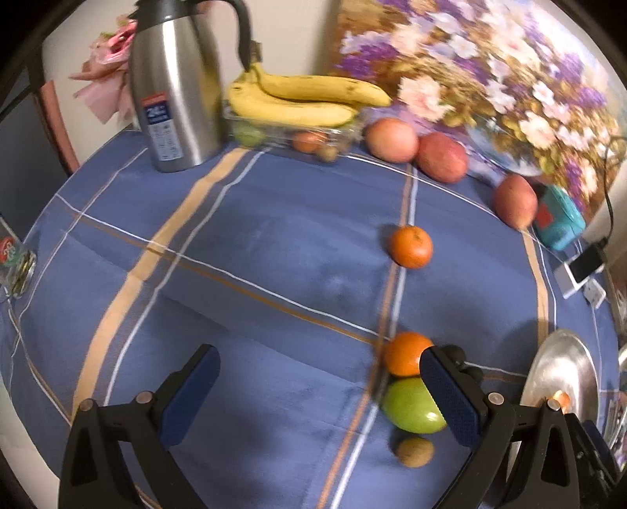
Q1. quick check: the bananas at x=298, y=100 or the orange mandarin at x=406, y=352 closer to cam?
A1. orange mandarin

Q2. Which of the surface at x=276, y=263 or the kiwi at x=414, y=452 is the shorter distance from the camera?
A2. kiwi at x=414, y=452

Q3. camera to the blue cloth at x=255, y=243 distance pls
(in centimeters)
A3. 21.0

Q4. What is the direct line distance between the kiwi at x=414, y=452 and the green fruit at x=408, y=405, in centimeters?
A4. 3.9

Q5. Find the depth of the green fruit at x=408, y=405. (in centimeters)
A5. 12.6

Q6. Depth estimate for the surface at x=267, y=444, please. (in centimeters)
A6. 13.1

